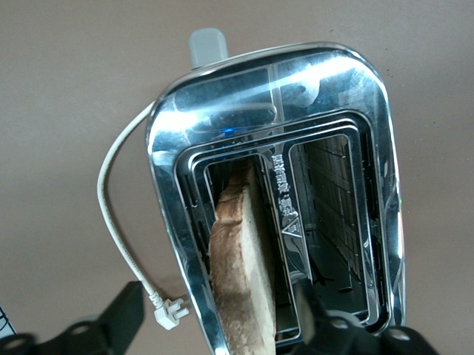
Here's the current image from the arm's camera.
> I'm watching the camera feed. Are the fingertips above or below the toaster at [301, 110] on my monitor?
below
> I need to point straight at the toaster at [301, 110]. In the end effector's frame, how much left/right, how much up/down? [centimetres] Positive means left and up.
(-4.6, 10.2)
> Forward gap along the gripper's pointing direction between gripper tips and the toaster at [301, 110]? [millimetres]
6
